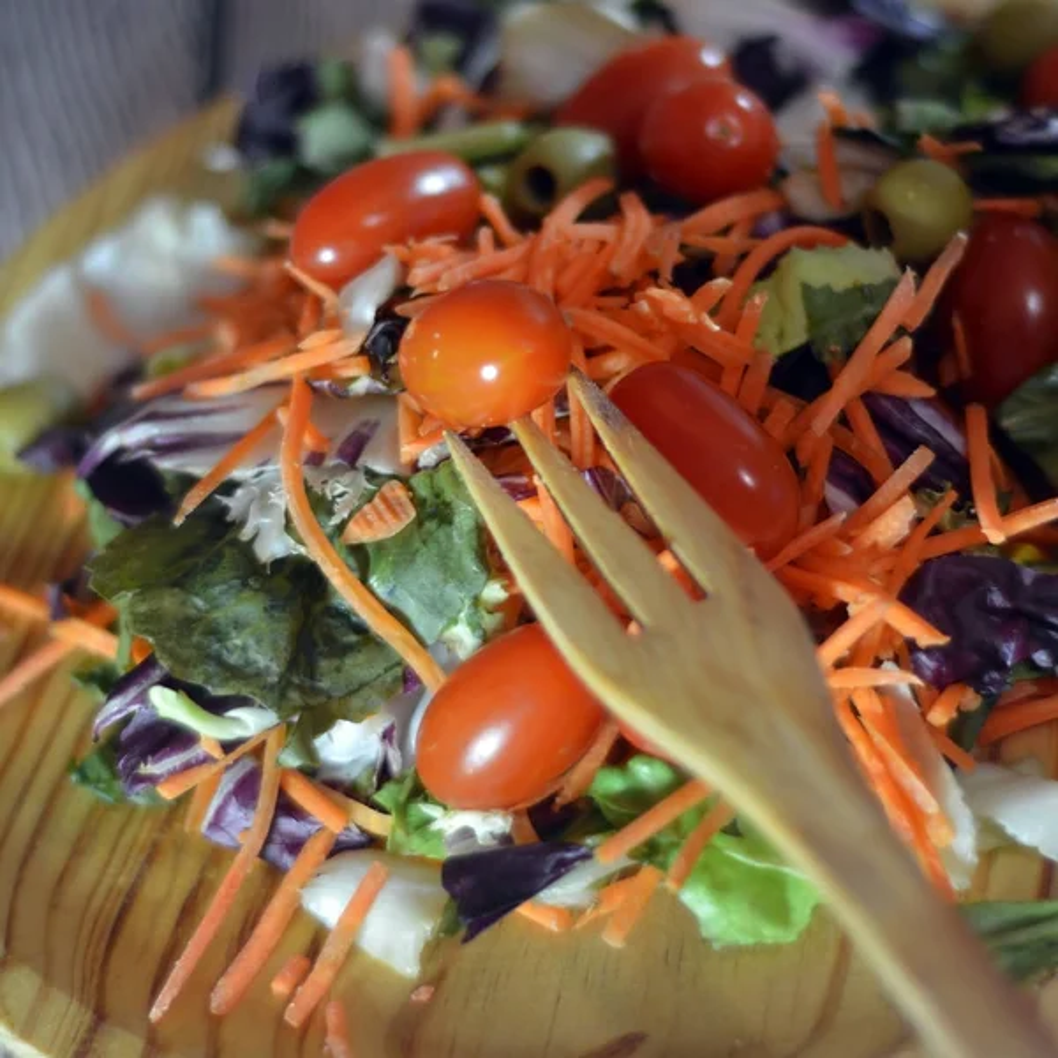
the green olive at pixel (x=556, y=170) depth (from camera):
310 millimeters
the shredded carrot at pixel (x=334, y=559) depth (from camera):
256 millimeters
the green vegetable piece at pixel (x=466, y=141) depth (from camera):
337 millimeters
